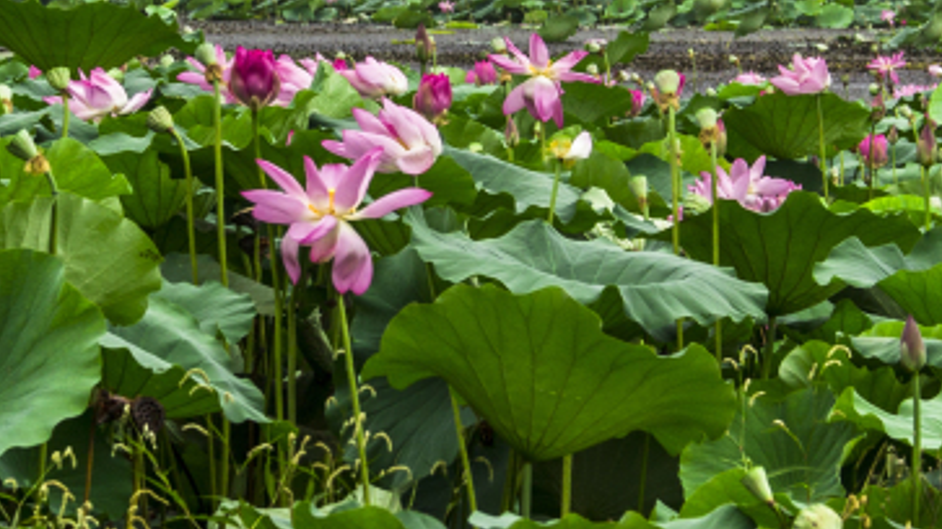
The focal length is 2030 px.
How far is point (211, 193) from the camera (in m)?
3.791
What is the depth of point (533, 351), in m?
2.434
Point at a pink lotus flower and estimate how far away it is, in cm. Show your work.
Pixel: (330, 216)
Endpoints: (247, 193), (421, 200)
Size in the image = sqrt((421 - 247)^2 + (200 - 193)^2) = 174 px
Actual size: about 23.3 cm
Depth = focal length * actual size / size in the image = 2030 * 23.3 / 174 = 271.8 cm
